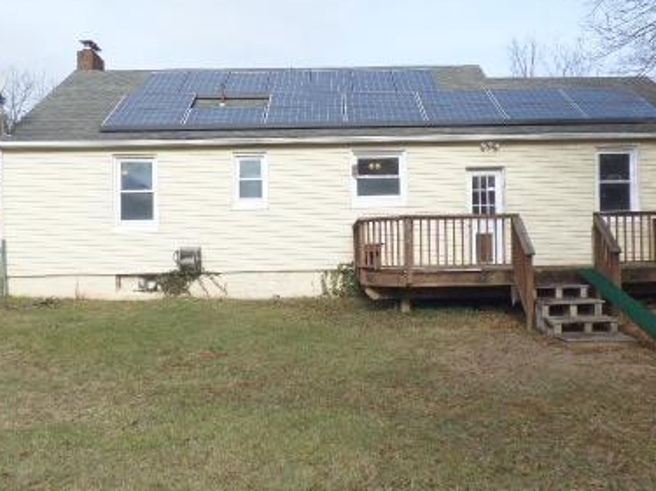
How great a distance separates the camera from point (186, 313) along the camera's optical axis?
32.2 feet

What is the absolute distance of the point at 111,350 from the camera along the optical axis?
7.43 metres

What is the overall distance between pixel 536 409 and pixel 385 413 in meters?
1.35

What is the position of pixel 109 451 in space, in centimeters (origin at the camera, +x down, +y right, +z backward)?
(151, -159, -421)

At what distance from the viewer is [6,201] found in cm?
1208

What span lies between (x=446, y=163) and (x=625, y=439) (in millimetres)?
8283

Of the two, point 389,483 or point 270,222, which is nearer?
point 389,483

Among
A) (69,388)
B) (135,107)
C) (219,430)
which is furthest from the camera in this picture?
(135,107)

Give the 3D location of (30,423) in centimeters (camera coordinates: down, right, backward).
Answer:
(148, -247, -482)

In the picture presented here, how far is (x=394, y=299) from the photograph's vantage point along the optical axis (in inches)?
435

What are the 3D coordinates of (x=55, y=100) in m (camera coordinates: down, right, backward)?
(-3.45, -6.46, -13.85)

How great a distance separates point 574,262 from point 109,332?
9.00 meters

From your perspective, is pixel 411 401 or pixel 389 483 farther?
pixel 411 401

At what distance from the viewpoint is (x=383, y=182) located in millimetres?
12099

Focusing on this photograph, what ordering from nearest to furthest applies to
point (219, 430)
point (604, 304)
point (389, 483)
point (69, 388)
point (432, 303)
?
point (389, 483) < point (219, 430) < point (69, 388) < point (604, 304) < point (432, 303)

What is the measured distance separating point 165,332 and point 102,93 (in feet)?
27.9

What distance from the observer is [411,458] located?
13.2 ft

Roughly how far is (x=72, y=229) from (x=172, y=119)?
10.2 ft

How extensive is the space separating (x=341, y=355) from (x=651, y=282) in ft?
19.3

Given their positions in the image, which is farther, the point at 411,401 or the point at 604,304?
the point at 604,304

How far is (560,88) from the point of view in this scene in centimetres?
1416

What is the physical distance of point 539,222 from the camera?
469 inches

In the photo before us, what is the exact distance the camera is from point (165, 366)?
22.3ft
